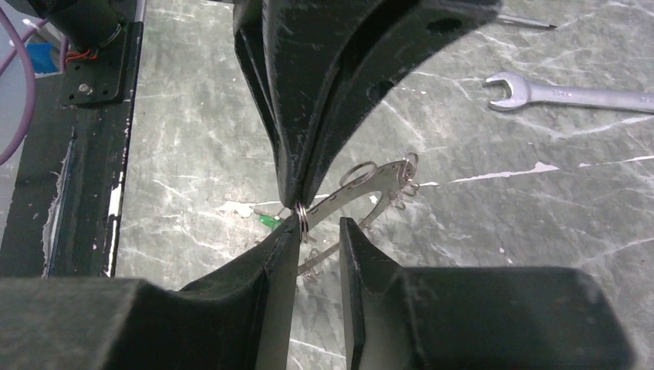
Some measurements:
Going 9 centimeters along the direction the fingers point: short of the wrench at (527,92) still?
Yes
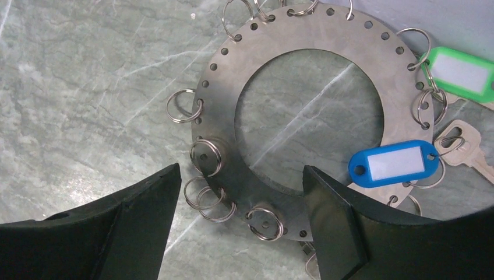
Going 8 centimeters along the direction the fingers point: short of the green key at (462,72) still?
No
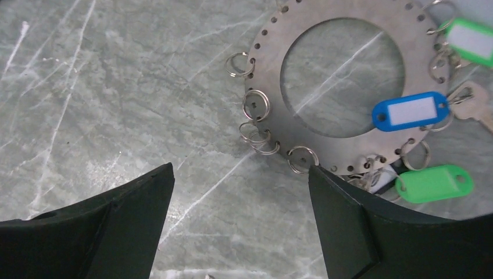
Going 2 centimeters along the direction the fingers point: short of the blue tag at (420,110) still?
Yes
